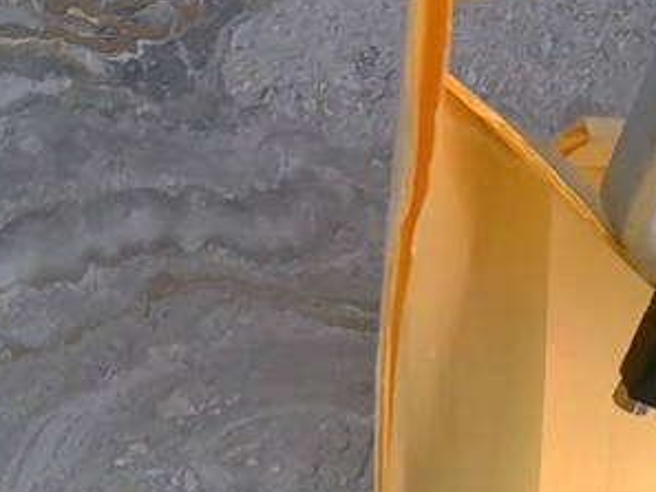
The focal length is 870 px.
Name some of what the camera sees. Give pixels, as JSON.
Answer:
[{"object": "paper box", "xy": [420, 301]}]

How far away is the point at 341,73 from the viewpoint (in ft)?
0.81

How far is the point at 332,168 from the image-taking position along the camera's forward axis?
24.4 cm

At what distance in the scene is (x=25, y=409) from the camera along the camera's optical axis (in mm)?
250

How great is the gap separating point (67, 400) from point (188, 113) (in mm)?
88

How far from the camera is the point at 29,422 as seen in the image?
0.818ft

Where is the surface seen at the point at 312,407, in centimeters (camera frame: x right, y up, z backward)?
(-0.4, -4.5, -24.1)

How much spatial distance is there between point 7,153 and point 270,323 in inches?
3.59

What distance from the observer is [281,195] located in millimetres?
245

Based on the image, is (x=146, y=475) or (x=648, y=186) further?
(x=146, y=475)

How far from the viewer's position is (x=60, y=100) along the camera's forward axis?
254 mm

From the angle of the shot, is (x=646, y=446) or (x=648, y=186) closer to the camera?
(x=648, y=186)

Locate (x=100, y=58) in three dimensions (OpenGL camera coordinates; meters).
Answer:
(-0.065, 0.054, -0.254)

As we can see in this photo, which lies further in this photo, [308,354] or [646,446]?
[308,354]

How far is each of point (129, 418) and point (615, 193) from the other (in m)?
0.17

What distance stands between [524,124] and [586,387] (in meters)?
0.07

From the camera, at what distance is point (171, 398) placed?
245 millimetres

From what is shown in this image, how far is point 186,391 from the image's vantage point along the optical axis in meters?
0.24
